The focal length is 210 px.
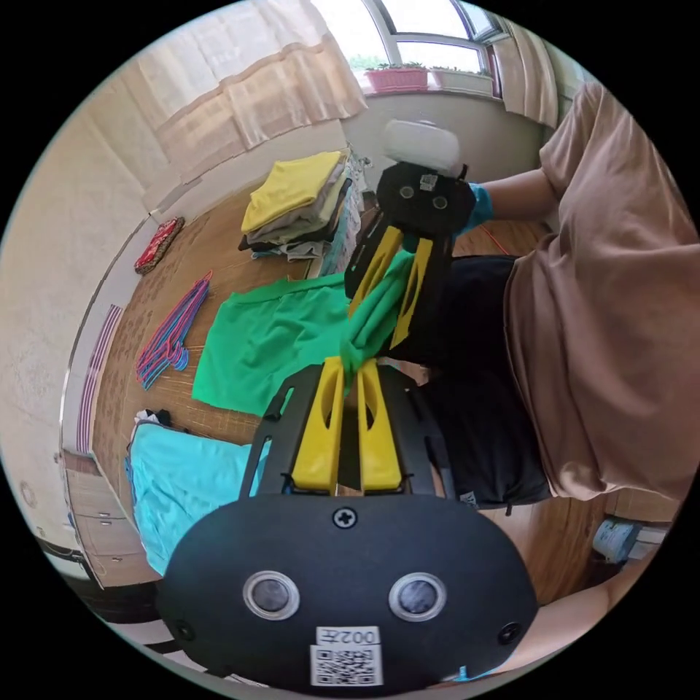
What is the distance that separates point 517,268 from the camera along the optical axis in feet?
0.81

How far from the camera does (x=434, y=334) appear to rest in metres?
0.31

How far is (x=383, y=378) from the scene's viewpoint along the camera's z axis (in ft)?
0.34

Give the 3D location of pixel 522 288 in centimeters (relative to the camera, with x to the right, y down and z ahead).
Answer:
(22.7, -9.2, 21.5)

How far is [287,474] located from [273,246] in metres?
0.66

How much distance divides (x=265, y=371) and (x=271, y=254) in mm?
438

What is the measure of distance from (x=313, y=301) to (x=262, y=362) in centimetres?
16.6

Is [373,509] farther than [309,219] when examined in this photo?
No

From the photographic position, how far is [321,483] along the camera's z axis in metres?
0.06

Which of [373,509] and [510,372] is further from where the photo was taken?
[510,372]

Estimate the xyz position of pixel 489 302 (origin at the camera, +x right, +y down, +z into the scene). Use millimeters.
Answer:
(209, -83, 273)

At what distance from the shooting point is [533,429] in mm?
198

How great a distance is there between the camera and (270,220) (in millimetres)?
416

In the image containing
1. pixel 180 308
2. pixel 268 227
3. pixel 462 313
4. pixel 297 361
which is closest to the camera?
pixel 462 313

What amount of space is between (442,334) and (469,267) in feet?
0.46

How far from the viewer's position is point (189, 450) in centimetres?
37.3

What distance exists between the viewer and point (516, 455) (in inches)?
7.74

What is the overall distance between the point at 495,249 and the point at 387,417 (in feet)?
4.83

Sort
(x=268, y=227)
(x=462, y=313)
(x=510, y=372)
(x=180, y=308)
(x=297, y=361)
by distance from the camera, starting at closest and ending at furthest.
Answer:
(x=510, y=372)
(x=462, y=313)
(x=297, y=361)
(x=268, y=227)
(x=180, y=308)

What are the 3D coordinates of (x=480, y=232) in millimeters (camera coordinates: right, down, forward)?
(865, -846, 1104)

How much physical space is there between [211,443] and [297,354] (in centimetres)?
29.2

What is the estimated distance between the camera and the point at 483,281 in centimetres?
28.6

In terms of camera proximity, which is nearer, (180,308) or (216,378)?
(216,378)
